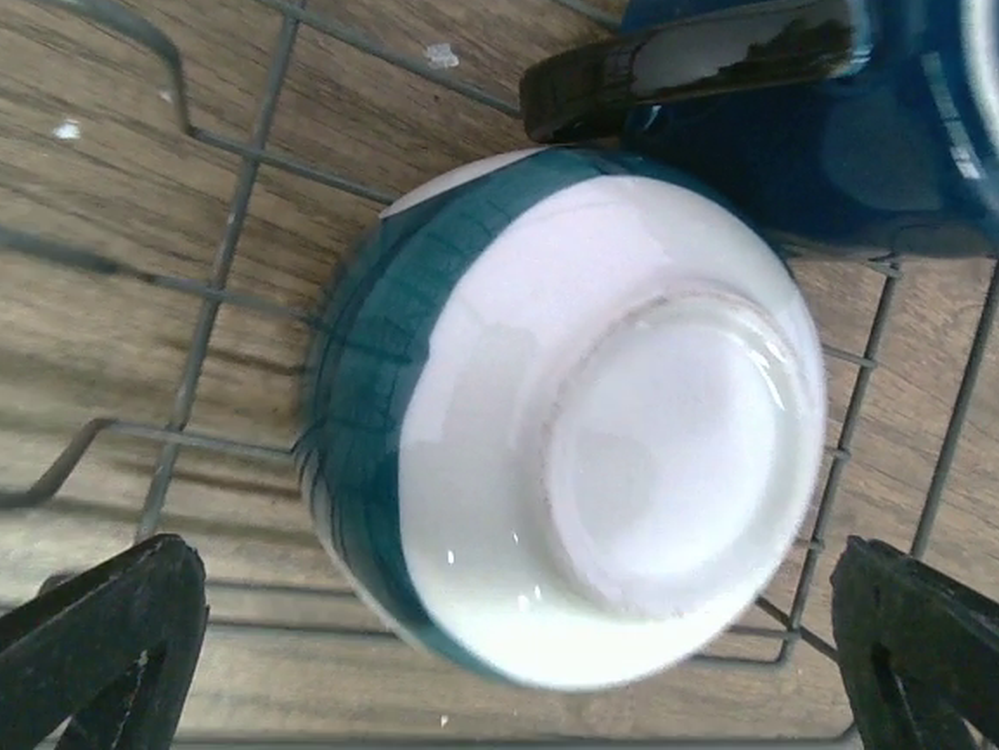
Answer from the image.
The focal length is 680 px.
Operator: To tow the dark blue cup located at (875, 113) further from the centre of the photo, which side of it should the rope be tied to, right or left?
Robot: right
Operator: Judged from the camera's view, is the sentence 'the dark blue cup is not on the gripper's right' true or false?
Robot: false
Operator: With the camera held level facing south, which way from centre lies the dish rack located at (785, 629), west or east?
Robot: west
